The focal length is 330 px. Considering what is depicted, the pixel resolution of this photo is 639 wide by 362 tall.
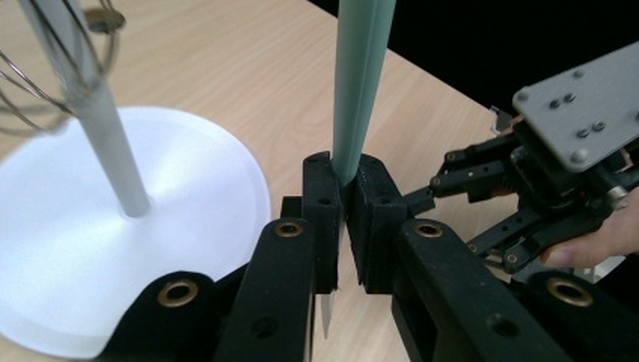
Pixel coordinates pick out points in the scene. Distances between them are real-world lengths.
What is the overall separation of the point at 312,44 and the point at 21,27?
0.316m

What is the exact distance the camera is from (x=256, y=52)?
40.2 centimetres

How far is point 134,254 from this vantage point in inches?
9.24

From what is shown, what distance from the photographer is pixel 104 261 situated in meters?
0.227

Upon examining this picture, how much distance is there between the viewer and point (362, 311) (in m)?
0.262

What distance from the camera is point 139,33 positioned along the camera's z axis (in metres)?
0.371

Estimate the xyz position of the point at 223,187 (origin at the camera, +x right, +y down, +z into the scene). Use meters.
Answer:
(-0.082, 0.005, 0.280)

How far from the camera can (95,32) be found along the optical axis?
358mm

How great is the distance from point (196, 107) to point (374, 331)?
26.7 cm

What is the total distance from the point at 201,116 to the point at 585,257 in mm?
329

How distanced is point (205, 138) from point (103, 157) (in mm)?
113

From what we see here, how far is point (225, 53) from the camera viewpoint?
0.387 m

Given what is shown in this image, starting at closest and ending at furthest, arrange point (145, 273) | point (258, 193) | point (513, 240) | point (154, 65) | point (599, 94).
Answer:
point (599, 94) → point (513, 240) → point (145, 273) → point (258, 193) → point (154, 65)

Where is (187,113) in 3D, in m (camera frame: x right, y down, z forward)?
(-0.125, -0.064, 0.310)

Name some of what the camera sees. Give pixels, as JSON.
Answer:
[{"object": "teal handle", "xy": [354, 113]}]

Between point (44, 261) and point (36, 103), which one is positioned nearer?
point (44, 261)

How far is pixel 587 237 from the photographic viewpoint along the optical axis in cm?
19.8

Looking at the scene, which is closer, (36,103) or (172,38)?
(36,103)
